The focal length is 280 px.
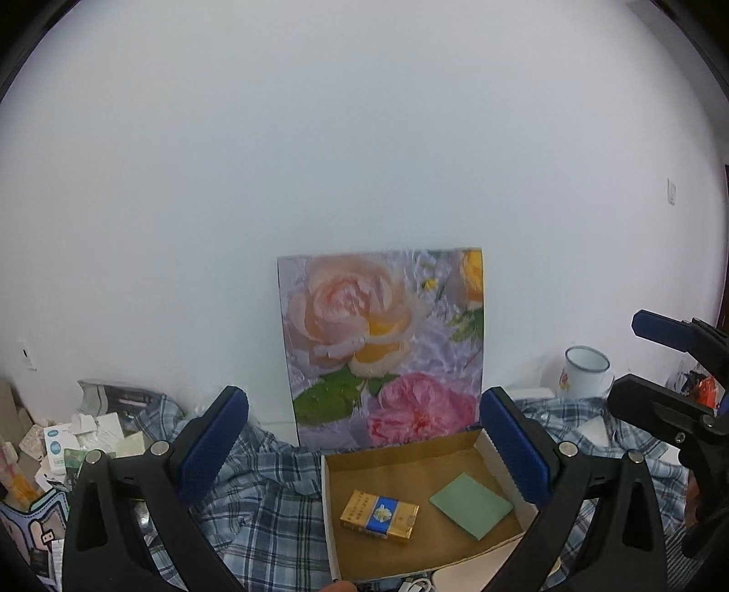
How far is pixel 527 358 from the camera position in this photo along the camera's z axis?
49.7 cm

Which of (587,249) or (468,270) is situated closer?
(468,270)

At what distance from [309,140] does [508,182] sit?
12.47 inches

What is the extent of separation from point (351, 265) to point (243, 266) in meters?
0.15

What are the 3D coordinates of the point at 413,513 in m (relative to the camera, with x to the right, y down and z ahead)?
(0.058, 0.245, 0.263)

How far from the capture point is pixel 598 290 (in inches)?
18.81

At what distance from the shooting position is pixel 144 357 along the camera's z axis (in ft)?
1.25

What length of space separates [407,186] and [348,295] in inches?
6.95

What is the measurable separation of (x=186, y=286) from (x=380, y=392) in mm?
334

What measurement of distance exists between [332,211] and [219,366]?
0.30 meters

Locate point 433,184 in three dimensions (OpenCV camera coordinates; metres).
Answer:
(0.100, -0.178, 0.371)

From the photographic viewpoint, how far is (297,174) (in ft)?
1.13

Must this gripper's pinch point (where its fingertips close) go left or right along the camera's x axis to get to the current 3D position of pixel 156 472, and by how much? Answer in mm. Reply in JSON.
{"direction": "left", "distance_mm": 56}

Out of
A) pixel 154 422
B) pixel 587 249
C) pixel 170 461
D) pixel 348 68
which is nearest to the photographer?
pixel 170 461

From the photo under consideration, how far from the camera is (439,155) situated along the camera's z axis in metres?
0.36

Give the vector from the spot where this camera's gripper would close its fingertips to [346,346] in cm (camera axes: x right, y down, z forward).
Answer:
(-2.4, 1.9, 25.3)

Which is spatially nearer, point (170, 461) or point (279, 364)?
point (170, 461)

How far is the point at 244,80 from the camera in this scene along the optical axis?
28.4cm

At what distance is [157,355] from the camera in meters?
0.39

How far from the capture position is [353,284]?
376 mm

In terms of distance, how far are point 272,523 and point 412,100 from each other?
0.60 meters

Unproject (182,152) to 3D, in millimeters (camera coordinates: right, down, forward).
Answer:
(-270, -230, 303)

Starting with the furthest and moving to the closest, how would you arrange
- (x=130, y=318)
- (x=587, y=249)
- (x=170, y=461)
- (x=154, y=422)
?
(x=587, y=249), (x=130, y=318), (x=154, y=422), (x=170, y=461)

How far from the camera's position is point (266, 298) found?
1.270 feet

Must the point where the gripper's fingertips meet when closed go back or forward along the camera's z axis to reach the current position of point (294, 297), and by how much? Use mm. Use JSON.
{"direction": "forward", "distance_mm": 242}

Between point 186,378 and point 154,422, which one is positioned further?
point 186,378

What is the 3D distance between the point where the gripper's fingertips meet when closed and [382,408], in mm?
290
